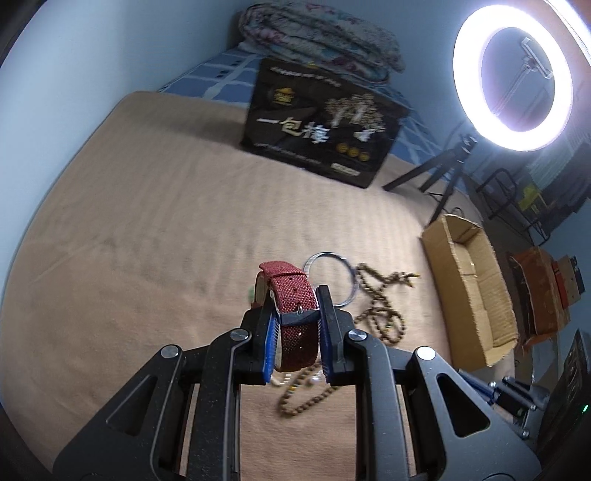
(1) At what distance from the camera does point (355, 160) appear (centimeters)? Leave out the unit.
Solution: 35
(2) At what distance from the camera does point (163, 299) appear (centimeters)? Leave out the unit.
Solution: 20
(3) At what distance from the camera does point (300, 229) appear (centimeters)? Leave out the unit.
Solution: 30
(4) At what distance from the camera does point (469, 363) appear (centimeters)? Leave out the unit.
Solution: 21
